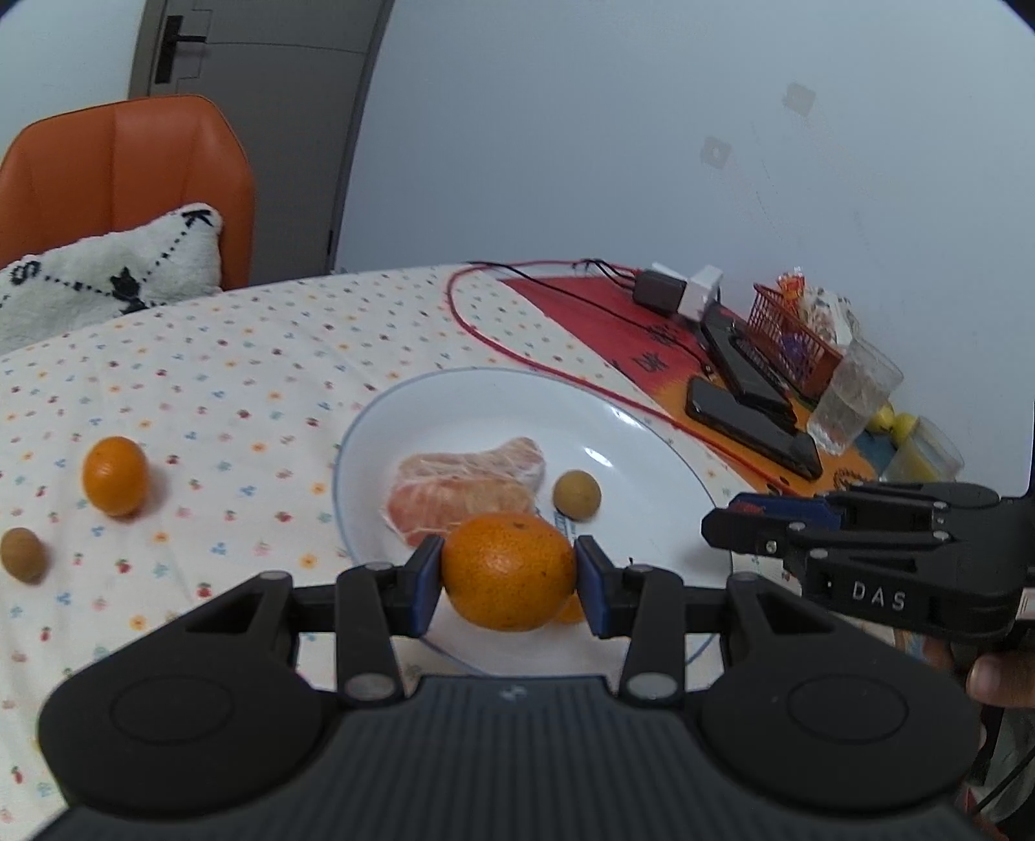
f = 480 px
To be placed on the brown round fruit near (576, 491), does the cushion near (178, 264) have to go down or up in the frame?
down
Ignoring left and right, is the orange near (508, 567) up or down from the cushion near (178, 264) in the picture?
down
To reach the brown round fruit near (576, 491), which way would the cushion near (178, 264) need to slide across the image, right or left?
right
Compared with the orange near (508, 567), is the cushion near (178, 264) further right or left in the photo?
left
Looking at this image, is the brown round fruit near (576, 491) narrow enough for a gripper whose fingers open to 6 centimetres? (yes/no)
yes
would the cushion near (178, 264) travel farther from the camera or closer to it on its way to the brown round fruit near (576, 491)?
closer
